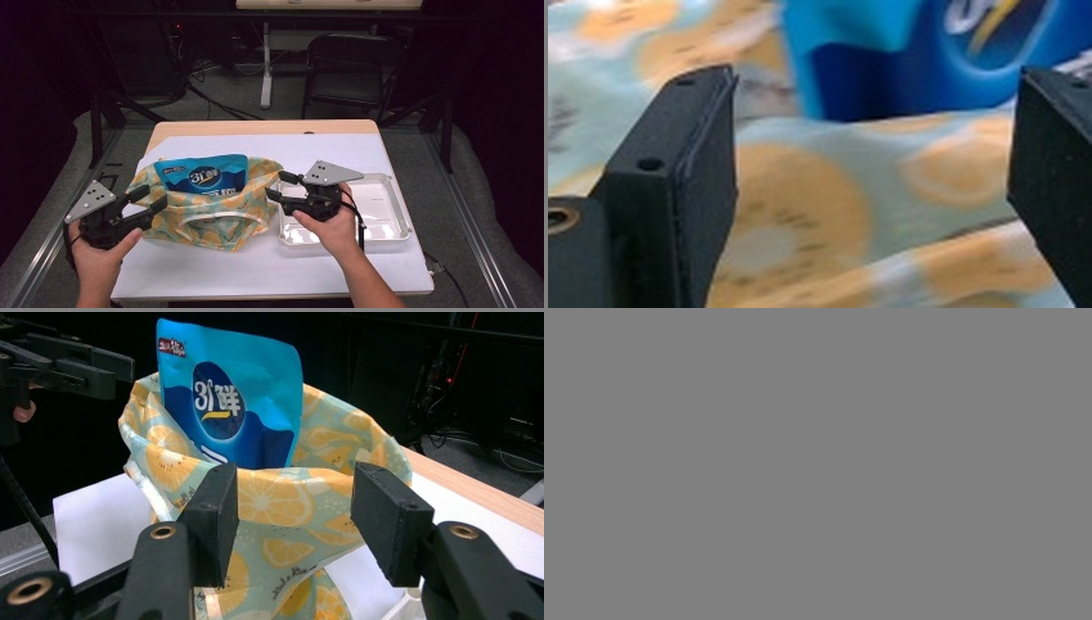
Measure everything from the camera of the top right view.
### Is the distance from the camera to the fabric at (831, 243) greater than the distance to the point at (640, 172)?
yes

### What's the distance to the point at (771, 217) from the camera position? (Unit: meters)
~0.135 m

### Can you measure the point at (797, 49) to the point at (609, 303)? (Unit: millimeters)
~78 mm

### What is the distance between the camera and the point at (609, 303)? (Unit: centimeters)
~6.0 cm

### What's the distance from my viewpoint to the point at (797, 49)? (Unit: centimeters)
~12.7 cm

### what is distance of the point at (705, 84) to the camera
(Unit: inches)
~3.6 in

